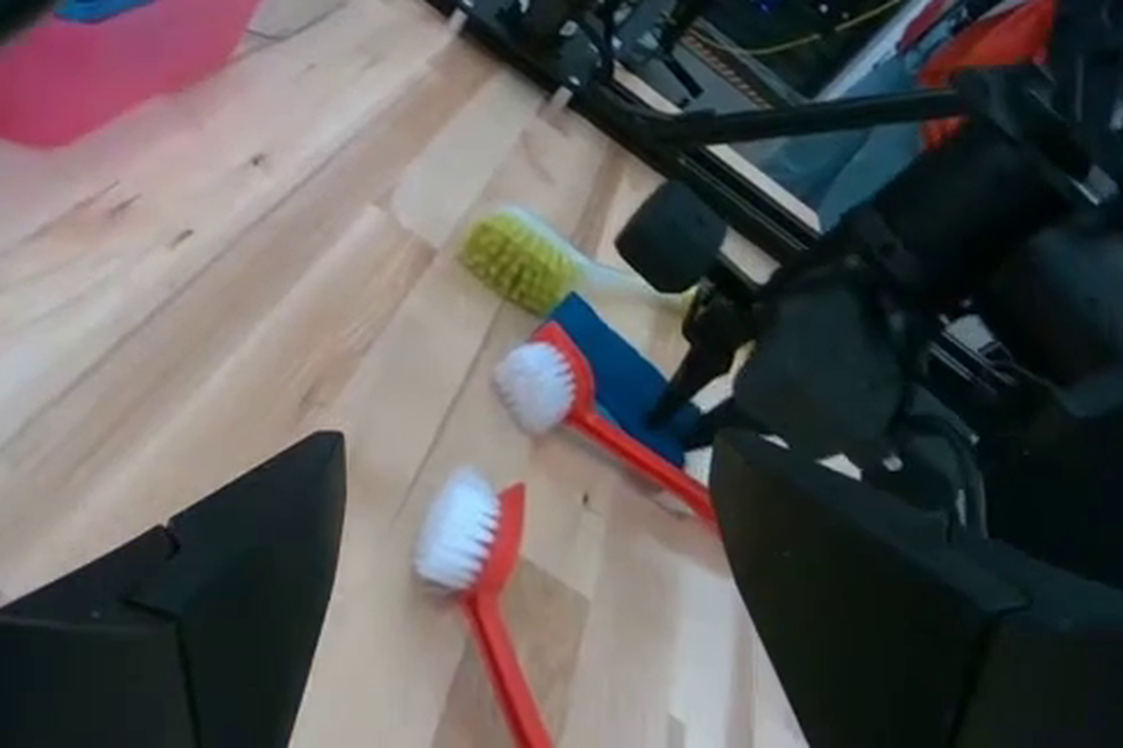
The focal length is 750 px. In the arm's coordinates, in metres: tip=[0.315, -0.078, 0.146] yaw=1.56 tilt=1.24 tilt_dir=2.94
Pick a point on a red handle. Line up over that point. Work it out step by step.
Red handle: pixel (509, 679)
Spot straight below the gripper: below the picture
Error right in the picture ≈ 0.081 m
Error up in the picture ≈ 0.039 m
Picture right, in the arm's axes = (cos(yaw), sin(yaw)) = (cos(1.56), sin(1.56)) = (0.011, 1.000)
Picture up, in the arm's axes = (-sin(yaw), cos(yaw)) = (-1.000, 0.011)
Move = error right × picture right + error up × picture up = 0.081 × (0.011, 1.000) + 0.039 × (-1.000, 0.011) = (-0.038, 0.081) m
Goal = tip + move = (0.315, -0.078) + (-0.038, 0.081) = (0.277, 0.003) m
Distance to move = √((-0.038)² + 0.081²) = 0.089 m
Lined up before the move (within 0.02 m)? 0.089 ≥ 0.02, so no
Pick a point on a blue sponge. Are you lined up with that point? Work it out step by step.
Blue sponge: pixel (631, 382)
Spot straight below the gripper: below the picture
Error right in the picture ≈ 0.163 m
Error up in the picture ≈ 0.214 m
Picture right, in the arm's axes = (cos(yaw), sin(yaw)) = (cos(1.56), sin(1.56)) = (0.011, 1.000)
Picture up, in the arm's axes = (-sin(yaw), cos(yaw)) = (-1.000, 0.011)
Move = error right × picture right + error up × picture up = 0.163 × (0.011, 1.000) + 0.214 × (-1.000, 0.011) = (-0.212, 0.165) m
Goal = tip + move = (0.315, -0.078) + (-0.212, 0.165) = (0.103, 0.087) m
Distance to move = √((-0.212)² + 0.165²) = 0.269 m
Lined up (within 0.02 m)? 0.269 ≥ 0.02, so no
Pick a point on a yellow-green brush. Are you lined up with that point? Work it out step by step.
Yellow-green brush: pixel (518, 255)
Spot straight below the gripper: below the picture
Error right in the picture ≈ 0.087 m
Error up in the picture ≈ 0.264 m
Picture right, in the arm's axes = (cos(yaw), sin(yaw)) = (cos(1.56), sin(1.56)) = (0.011, 1.000)
Picture up, in the arm's axes = (-sin(yaw), cos(yaw)) = (-1.000, 0.011)
Move = error right × picture right + error up × picture up = 0.087 × (0.011, 1.000) + 0.264 × (-1.000, 0.011) = (-0.263, 0.090) m
Goal = tip + move = (0.315, -0.078) + (-0.263, 0.090) = (0.052, 0.012) m
Distance to move = √((-0.263)² + 0.090²) = 0.278 m
Lined up (within 0.02 m)? 0.278 ≥ 0.02, so no
